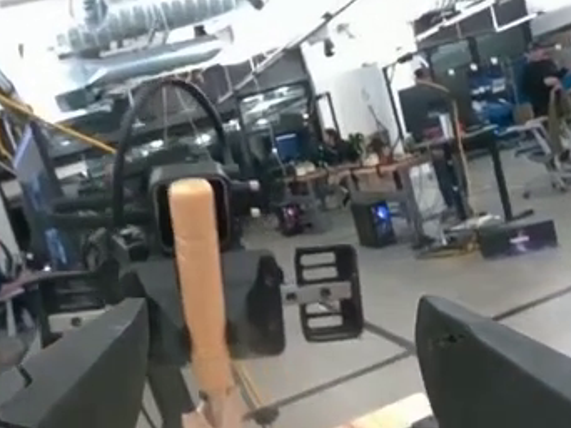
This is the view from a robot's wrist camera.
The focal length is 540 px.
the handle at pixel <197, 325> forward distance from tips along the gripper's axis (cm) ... 9.8
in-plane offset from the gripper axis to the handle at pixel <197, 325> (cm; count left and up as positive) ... +2.6, -6.0
